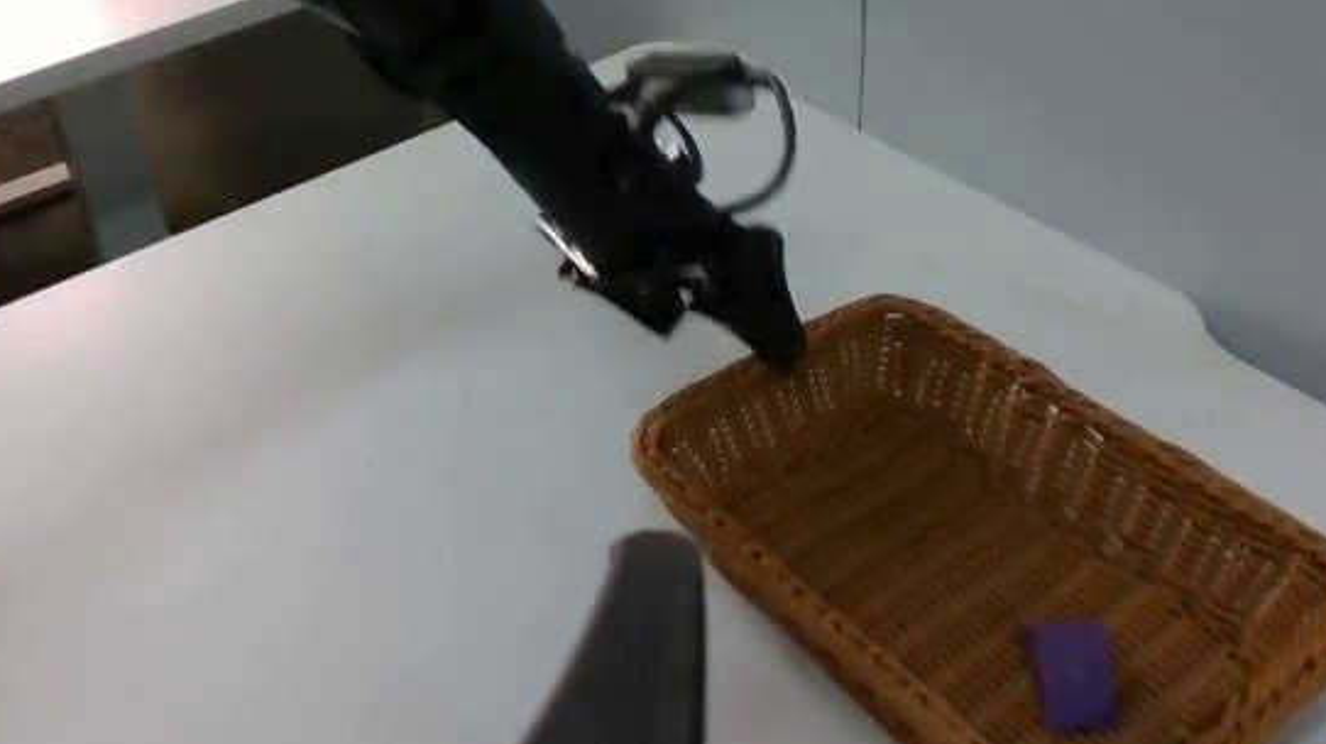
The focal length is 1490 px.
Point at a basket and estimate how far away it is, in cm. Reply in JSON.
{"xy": [1222, 586], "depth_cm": 67.2}
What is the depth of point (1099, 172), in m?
0.916
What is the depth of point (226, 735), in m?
0.660
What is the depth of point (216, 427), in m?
0.832
